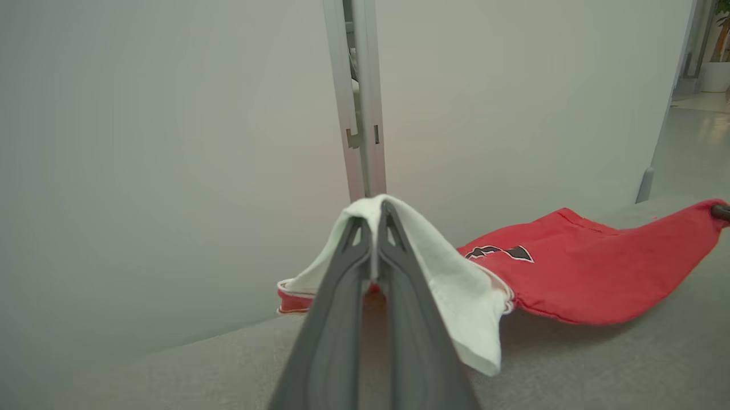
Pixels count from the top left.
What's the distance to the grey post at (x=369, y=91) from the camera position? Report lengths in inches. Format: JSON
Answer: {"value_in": 19}
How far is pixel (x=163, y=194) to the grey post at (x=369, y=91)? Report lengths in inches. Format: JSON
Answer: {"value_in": 15}
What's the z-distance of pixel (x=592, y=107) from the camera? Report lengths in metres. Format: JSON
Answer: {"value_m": 0.69}
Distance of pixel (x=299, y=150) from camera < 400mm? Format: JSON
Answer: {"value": false}
